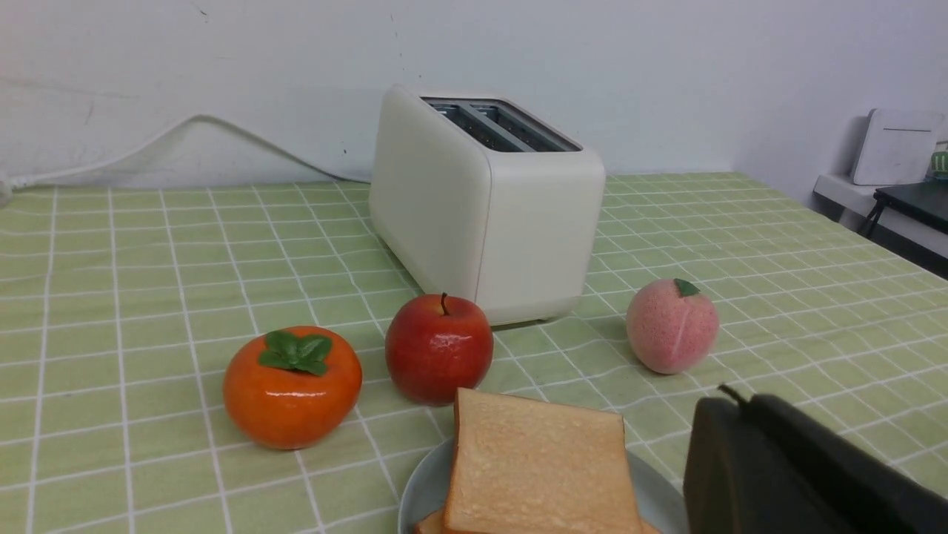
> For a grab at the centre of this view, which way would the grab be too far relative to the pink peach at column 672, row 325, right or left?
left
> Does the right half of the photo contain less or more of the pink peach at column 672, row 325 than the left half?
more
